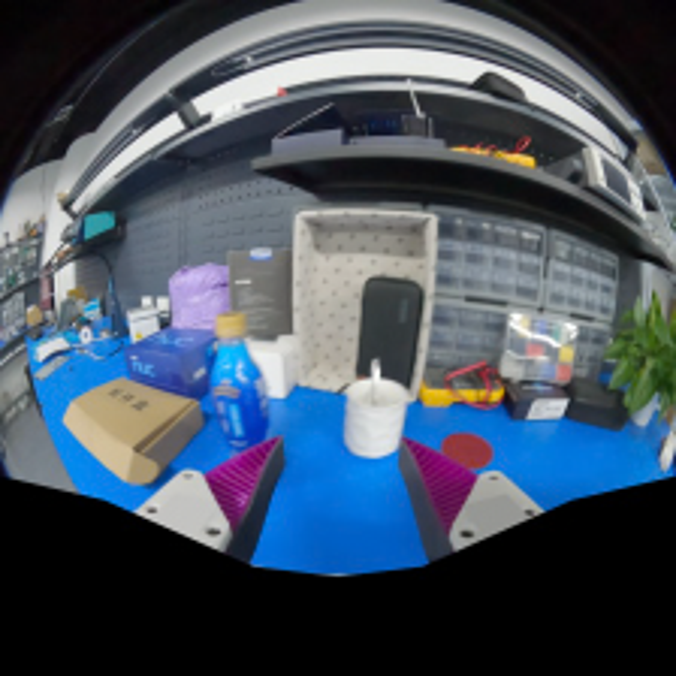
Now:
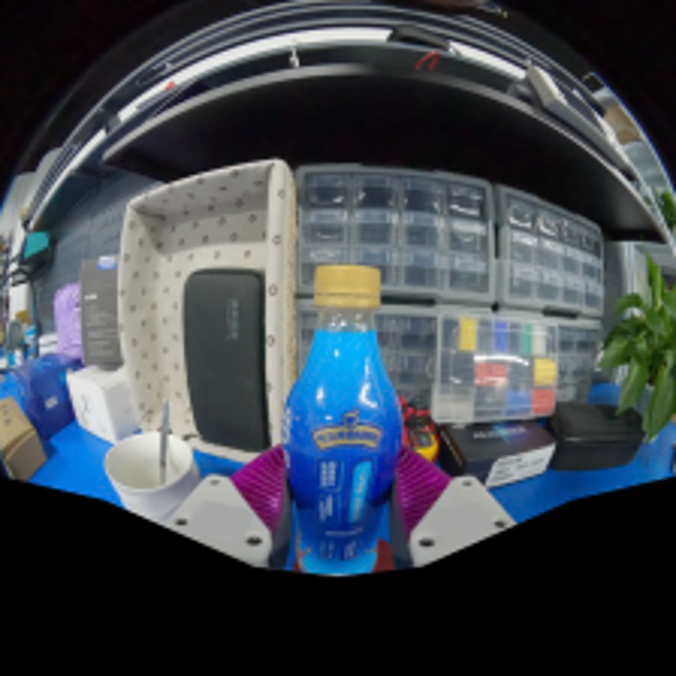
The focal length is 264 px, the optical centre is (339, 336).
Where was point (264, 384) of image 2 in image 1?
[415, 349]
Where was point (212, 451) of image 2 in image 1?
hidden
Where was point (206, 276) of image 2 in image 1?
[382, 282]
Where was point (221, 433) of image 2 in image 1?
hidden
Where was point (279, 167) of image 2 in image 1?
[434, 221]
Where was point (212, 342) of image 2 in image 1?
[385, 323]
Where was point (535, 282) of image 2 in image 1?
[567, 296]
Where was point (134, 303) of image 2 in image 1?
[304, 291]
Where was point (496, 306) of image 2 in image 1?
[541, 309]
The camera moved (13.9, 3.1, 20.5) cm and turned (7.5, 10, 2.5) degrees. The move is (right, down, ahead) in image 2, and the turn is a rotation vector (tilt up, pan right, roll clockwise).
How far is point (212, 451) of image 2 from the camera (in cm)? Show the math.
Same point in image 1: hidden, so can't triangulate
Depth ~ 29.2 cm
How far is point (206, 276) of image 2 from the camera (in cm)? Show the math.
Same point in image 1: (382, 282)
Lens distortion: too large to triangulate
Depth ~ 25.1 cm
